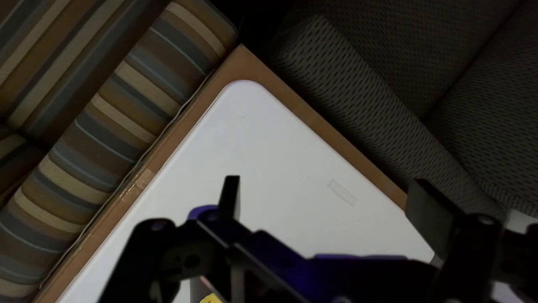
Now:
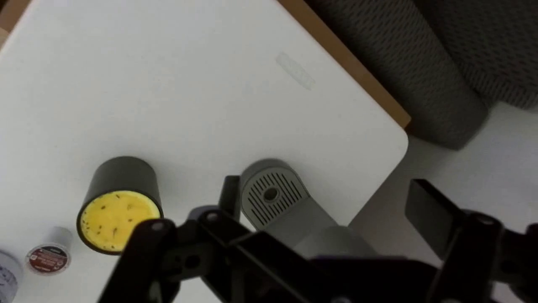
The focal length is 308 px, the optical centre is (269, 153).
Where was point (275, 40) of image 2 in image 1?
[327, 171]
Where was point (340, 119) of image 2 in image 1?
[377, 227]
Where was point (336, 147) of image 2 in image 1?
[374, 249]
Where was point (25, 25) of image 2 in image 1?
[167, 171]
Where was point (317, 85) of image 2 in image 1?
[358, 201]
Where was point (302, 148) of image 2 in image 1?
[346, 250]
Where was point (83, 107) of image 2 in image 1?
hidden
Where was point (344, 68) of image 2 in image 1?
[378, 186]
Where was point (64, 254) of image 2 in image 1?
out of view
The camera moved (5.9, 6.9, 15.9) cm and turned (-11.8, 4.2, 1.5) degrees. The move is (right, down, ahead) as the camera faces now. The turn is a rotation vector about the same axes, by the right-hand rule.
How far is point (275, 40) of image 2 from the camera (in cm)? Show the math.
Same point in image 1: (327, 171)
Lens distortion: small
With the camera's turn undone = (327, 171) rotated by (11.8, -4.2, -1.5) degrees = (304, 106)
Disparity in y = 106 − 40 = 66 px
Pixels from centre = 106 − 153 = -47 px
Depth = (focal length × move down − pixels from centre × move ahead) / disparity = (308 × 6.9 − (-47) × 15.9) / 66 = (2125.2 − (-747.3)) / 66 = 2872.5 / 66 = 43.5 cm
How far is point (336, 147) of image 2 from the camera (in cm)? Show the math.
Same point in image 1: (374, 249)
Lens distortion: small
With the camera's turn undone = (374, 249) rotated by (11.8, -4.2, -1.5) degrees = (347, 179)
Disparity in y = 179 − 147 = 32 px
Pixels from centre = 179 − 153 = 26 px
Depth = (focal length × move down − pixels from centre × move ahead) / disparity = (308 × 6.9 − 26 × 15.9) / 32 = (2125.2 − 413.4) / 32 = 1711.8 / 32 = 53.5 cm
